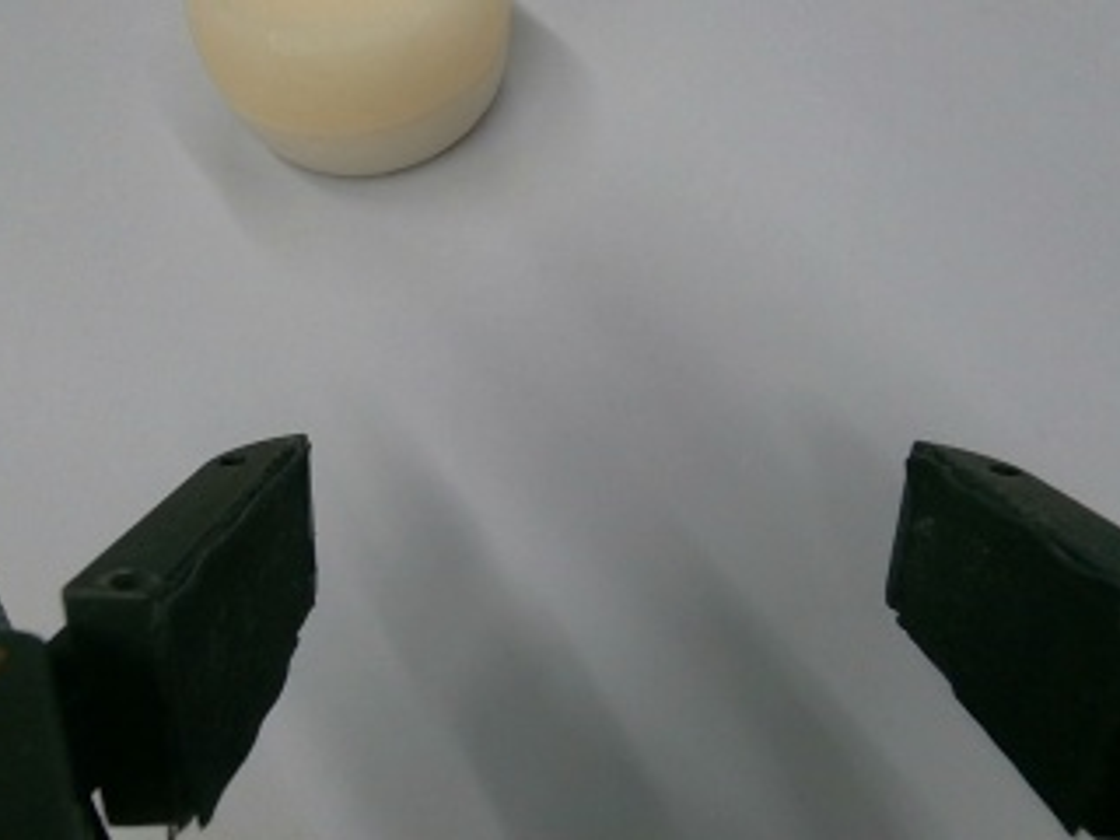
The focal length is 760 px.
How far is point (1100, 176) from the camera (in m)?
0.16
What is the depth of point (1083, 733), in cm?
6.7
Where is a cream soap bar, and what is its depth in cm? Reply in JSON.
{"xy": [351, 71], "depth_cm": 14.0}
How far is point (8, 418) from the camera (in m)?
0.15
